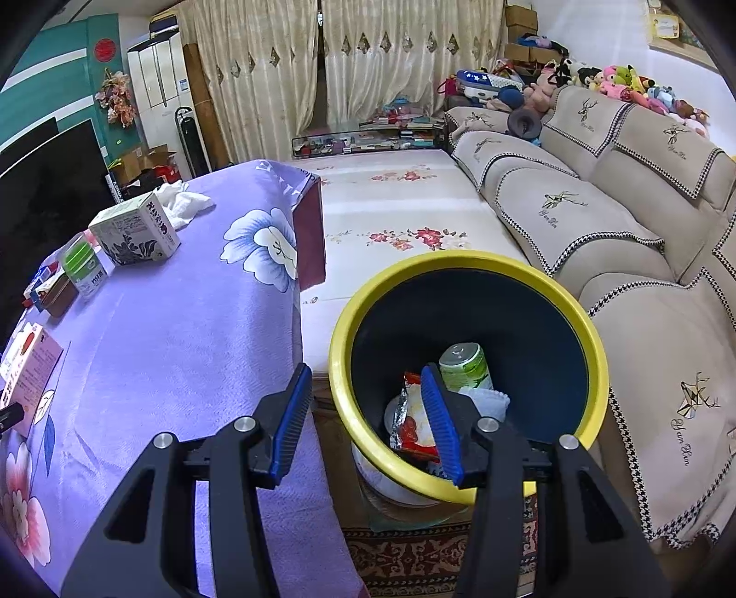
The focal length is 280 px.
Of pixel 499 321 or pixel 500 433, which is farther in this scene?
pixel 499 321

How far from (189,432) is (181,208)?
0.29m

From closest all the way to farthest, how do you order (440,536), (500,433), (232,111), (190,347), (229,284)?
(500,433) < (190,347) < (229,284) < (440,536) < (232,111)

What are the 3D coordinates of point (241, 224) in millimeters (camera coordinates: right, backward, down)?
(-130, -267, -80)

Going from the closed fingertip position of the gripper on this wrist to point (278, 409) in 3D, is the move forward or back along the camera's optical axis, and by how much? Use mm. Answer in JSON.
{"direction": "back", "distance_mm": 43}

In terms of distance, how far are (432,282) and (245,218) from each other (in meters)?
0.21

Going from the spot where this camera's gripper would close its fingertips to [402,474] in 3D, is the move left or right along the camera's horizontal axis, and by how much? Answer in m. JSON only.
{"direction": "right", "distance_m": 0.020}

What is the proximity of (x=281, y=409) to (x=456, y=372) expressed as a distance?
0.26m

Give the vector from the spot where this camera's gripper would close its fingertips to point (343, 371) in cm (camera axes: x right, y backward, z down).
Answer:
(-1.7, -6.4, 1.2)

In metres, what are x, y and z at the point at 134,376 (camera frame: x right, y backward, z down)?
(-0.166, -0.147, 0.054)

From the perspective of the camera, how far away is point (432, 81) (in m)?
1.91

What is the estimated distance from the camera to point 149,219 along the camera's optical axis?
211 mm

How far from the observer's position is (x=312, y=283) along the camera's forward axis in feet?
1.93

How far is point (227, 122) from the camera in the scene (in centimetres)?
213.1

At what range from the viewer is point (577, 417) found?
0.533 feet

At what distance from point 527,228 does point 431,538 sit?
1040 millimetres

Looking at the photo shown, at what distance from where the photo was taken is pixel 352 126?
2264mm

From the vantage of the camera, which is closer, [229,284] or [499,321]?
[229,284]

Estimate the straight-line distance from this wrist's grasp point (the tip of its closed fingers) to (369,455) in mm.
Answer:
61

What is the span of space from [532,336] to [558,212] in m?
0.73

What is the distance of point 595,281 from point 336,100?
2.59m

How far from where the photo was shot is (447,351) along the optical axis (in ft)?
1.11

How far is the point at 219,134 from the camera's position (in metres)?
2.15

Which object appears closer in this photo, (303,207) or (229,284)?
(229,284)

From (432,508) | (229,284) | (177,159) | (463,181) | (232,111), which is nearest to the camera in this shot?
(229,284)

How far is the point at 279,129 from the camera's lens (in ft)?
7.40

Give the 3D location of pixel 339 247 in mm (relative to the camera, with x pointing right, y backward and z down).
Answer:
(-108, -1132, -219)
